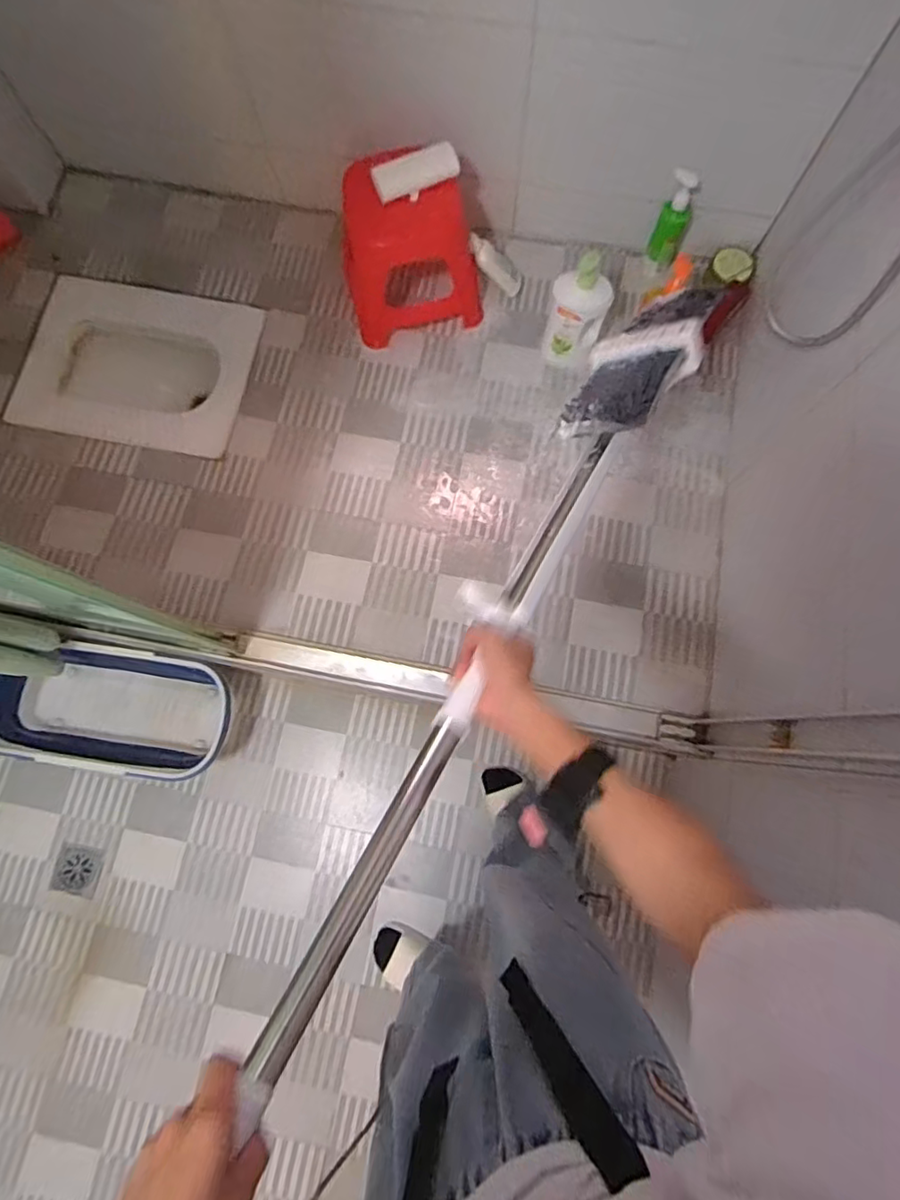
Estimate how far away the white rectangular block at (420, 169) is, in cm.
116.3
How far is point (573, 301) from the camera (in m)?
1.217
